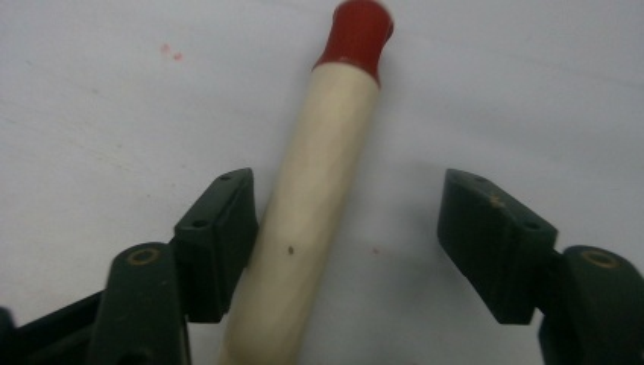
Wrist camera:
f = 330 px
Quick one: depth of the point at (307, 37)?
13.5 centimetres
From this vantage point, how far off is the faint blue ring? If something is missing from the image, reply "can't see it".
can't see it
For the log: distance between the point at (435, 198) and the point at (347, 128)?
4.2 centimetres
